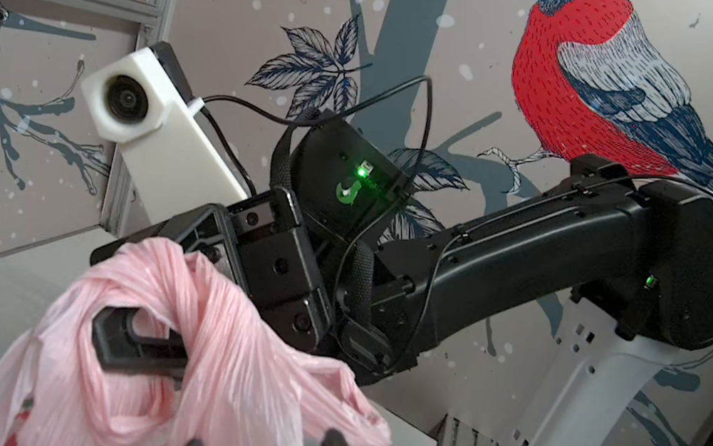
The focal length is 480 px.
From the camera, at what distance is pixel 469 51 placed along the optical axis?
2.397 ft

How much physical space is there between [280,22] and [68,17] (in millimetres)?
355

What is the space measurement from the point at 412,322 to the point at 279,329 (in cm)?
13.2

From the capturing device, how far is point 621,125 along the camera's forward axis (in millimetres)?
708

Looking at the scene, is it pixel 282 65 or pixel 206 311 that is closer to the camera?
pixel 206 311

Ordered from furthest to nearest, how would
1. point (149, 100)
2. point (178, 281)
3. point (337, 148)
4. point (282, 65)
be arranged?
point (282, 65), point (337, 148), point (149, 100), point (178, 281)

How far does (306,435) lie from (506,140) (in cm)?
67.4

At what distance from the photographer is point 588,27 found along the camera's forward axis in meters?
0.691

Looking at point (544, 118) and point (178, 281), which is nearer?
point (178, 281)

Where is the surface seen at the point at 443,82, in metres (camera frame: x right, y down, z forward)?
(0.121, -0.199, 0.748)

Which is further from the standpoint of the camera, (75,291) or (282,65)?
(282,65)

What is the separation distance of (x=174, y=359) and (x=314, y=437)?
0.170ft

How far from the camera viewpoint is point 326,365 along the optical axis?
149mm

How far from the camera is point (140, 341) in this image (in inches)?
5.52

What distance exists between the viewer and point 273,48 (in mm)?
802

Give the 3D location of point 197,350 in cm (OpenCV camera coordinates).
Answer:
(-4.4, 3.2, 12.7)

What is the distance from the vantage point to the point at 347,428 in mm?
138

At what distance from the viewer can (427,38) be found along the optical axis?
0.741 metres

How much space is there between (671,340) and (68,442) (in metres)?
0.403

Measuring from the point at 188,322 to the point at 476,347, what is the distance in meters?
0.736

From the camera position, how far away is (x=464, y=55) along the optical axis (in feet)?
2.409

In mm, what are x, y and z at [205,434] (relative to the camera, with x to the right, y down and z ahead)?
(-36, 47, 112)

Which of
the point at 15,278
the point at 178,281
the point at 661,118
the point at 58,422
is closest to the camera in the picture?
the point at 58,422
